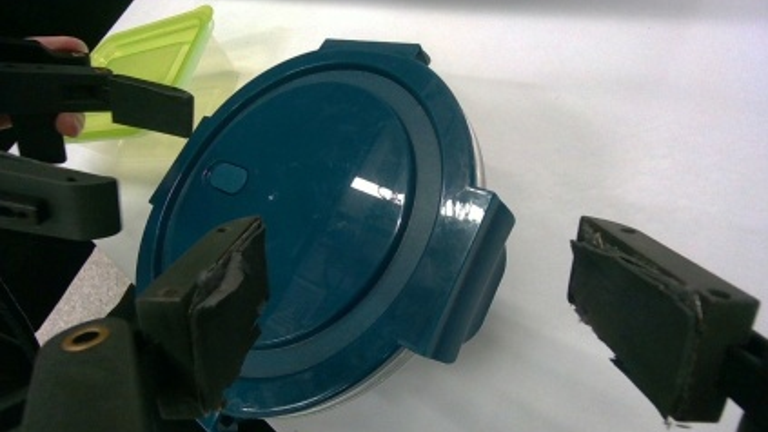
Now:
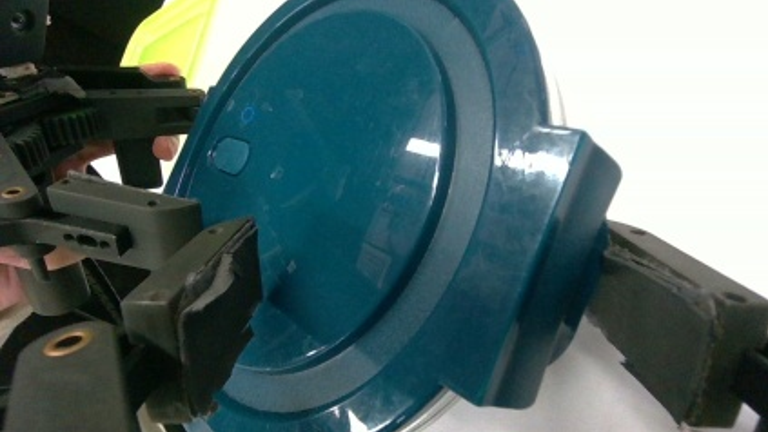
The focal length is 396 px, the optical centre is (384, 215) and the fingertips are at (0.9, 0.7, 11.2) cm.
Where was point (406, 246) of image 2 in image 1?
[378, 257]
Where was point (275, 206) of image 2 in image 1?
[271, 222]
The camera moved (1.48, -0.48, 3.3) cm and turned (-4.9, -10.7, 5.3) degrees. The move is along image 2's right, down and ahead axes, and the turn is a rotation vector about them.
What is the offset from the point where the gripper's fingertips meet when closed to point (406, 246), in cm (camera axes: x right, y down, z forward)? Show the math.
In image 1: (378, 257)
Lens distortion: small
Corrected for the turn = (378, 257) rotated by (4.9, 10.7, -5.3) degrees = (455, 220)
Shift in x = 455 - 406 = 49 px
Pixels from centre = 455 - 384 = 71 px
Depth = (focal length * move right - pixels from centre * move ahead) / shift = (396 * 1.48 - 71 * 3.3) / 49 = (586.08 - 234.3) / 49 = 351.78 / 49 = 7.2 cm
Right of the camera = (x - centre x) * depth / focal length = (406 - 384) * 7.2 / 396 = 0.4 cm
Down from the camera = (y - centre y) * depth / focal length = (246 - 215) * 7.2 / 396 = 0.6 cm
From the fingertips = (right, down, depth) - fingertips = (0.4, 0.6, 7.2) - (0.9, 0.7, 11.2) = (-0.5, -0.1, -4.0) cm
Would the fingertips close on that exact spot? maybe
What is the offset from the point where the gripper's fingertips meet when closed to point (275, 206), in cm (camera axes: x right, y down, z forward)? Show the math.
In image 1: (271, 222)
Lens distortion: small
Corrected for the turn = (271, 222) rotated by (4.9, 10.7, -5.3) degrees = (347, 195)
Shift in x = 347 - 275 = 72 px
Pixels from centre = 347 - 384 = -37 px
Depth = (focal length * move right - pixels from centre * move ahead) / shift = (396 * 1.48 - (-37) * 3.3) / 72 = (586.08 - (-122.1)) / 72 = 708.18 / 72 = 9.8 cm
Right of the camera = (x - centre x) * depth / focal length = (275 - 384) * 9.8 / 396 = -2.7 cm
Down from the camera = (y - centre y) * depth / focal length = (206 - 215) * 9.8 / 396 = -0.2 cm
From the fingertips = (right, down, depth) - fingertips = (-2.7, -0.2, 9.8) - (0.9, 0.7, 11.2) = (-3.6, -0.9, -1.4) cm
Would the fingertips close on that exact spot? maybe
